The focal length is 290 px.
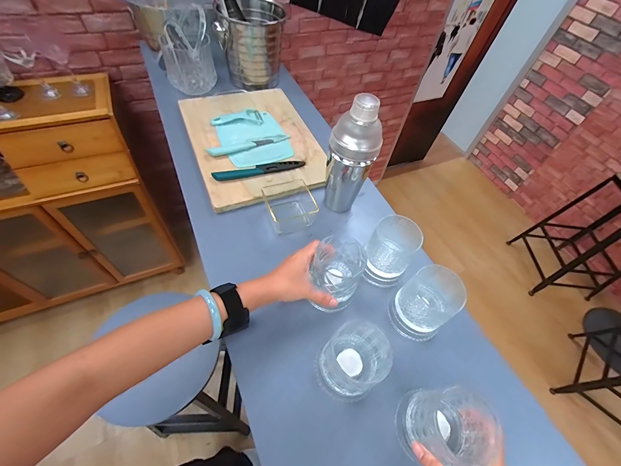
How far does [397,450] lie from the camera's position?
1.259 ft

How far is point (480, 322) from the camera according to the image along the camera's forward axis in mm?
1683

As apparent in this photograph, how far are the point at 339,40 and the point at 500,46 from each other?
1.420 metres

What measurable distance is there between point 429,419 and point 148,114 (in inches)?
47.30

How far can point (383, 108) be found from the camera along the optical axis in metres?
1.609

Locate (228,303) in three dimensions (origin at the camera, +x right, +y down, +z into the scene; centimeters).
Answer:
(-9.8, 8.4, 35.6)

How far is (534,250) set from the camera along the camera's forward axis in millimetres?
1812

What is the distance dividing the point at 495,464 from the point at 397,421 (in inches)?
4.69

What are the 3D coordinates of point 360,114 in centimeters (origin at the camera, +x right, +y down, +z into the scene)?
(7.7, -18.1, 43.8)

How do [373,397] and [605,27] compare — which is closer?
[373,397]

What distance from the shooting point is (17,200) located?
2.631 ft

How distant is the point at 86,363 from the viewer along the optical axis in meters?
0.260

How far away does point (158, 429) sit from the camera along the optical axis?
38.96 inches

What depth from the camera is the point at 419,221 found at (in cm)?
196.3

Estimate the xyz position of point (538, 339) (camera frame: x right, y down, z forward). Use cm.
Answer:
(121.9, 56.4, 153.2)

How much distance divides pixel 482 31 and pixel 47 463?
2627mm

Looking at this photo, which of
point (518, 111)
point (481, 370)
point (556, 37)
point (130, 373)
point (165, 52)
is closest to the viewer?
point (130, 373)

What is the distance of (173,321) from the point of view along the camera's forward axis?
1.040ft

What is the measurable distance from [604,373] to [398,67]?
5.503 ft

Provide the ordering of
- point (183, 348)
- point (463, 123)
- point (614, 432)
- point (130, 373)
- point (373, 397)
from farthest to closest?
1. point (463, 123)
2. point (614, 432)
3. point (373, 397)
4. point (183, 348)
5. point (130, 373)

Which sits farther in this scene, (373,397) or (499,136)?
(499,136)

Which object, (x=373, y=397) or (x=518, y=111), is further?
(x=518, y=111)

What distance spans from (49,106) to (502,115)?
2.512m
